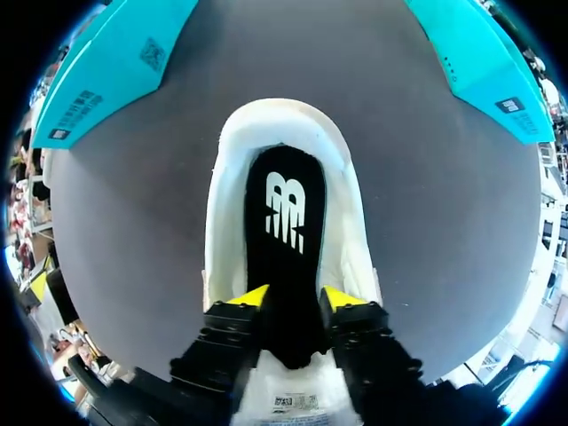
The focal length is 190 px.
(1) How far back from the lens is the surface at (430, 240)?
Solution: It's roughly 7.3 inches from the lens.
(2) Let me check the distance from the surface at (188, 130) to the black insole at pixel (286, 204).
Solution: Best guess: 5.6 inches.
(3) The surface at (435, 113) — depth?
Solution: Maybe 6.4 inches.
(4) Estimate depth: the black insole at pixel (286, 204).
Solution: I'd estimate 5.3 inches.
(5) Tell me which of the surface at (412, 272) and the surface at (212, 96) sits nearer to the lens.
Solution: I'd say the surface at (212, 96).
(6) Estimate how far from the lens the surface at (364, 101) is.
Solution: The camera is 6.3 inches from the surface at (364, 101).
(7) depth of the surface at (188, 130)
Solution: Around 6.3 inches.
